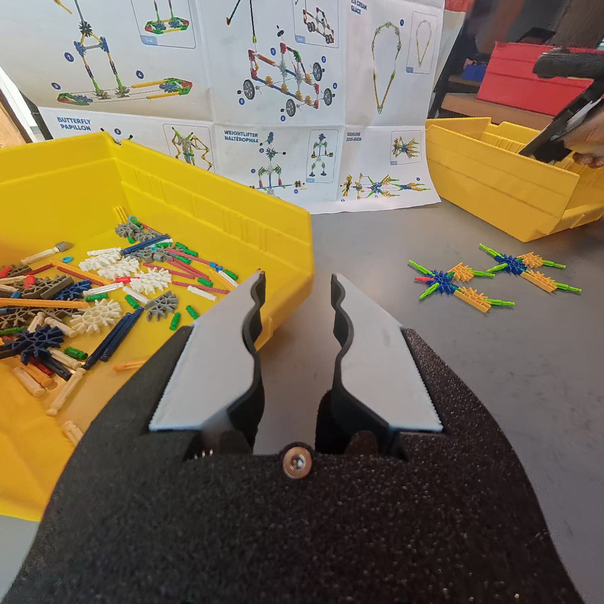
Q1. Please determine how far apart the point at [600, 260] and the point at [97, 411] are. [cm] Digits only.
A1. 62.9

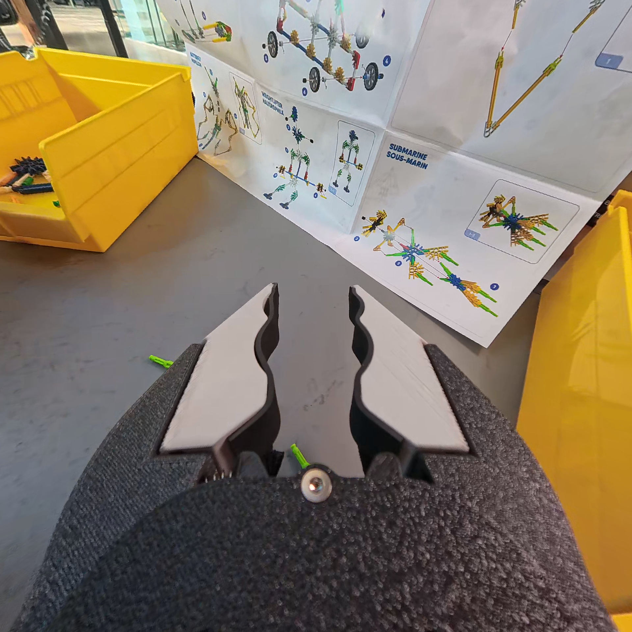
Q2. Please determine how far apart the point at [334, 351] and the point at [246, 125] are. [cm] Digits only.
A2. 36.6

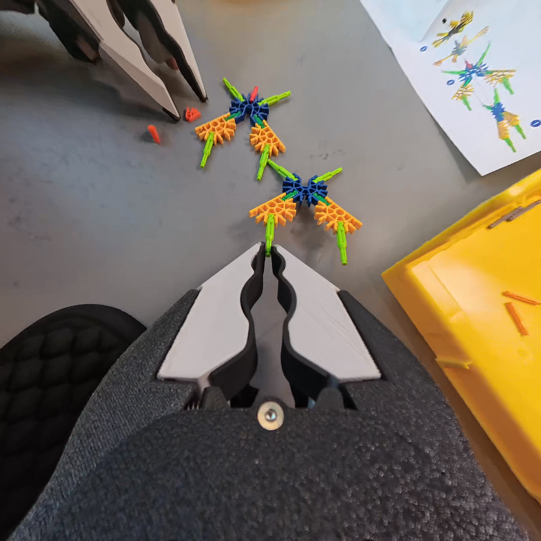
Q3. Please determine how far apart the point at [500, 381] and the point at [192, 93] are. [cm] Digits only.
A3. 32.5

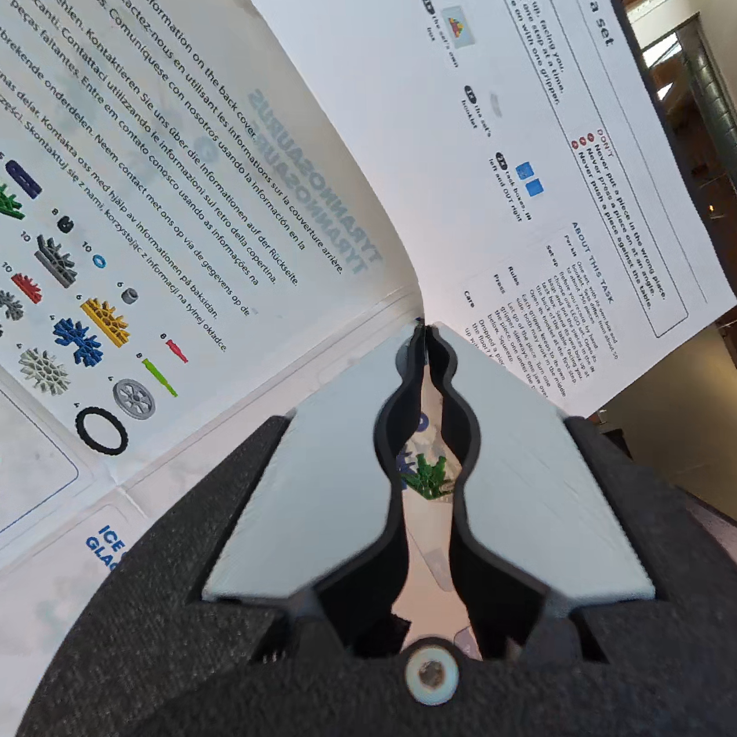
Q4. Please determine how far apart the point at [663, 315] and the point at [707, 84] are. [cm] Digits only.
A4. 376.2

